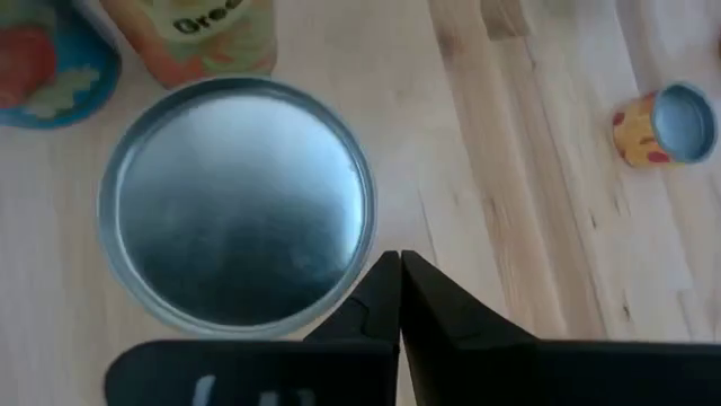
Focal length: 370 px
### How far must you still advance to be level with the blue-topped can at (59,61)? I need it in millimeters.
61 millimeters.

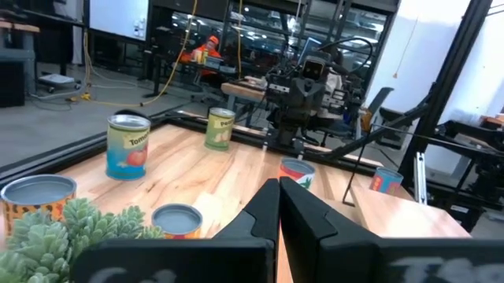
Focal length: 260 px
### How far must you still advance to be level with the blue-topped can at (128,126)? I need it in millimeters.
318 millimeters.

